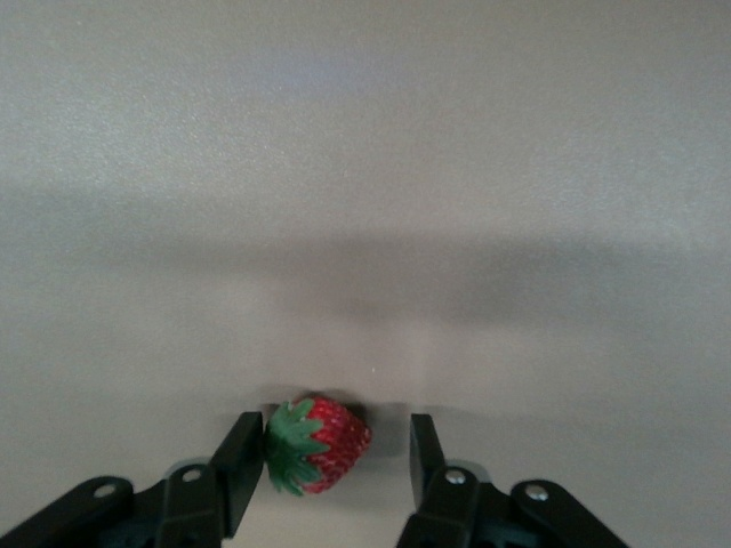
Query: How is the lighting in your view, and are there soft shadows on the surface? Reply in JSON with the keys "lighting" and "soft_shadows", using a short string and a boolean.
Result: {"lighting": "dim and uneven", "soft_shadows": true}
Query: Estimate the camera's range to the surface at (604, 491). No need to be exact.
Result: ~0.17 m
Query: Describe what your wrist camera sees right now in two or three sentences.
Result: A red strawberry with green leaves lies on a plain, pale greyish surface. It sits between the two black jaws of my gripper, with its leafy end beside the left jaw. Nothing else is on the surface in view.
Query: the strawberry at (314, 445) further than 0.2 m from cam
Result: no
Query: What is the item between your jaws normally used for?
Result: It looks like a strawberry, which is normally eaten as a fruit, though it could be an imitation used for display or play.
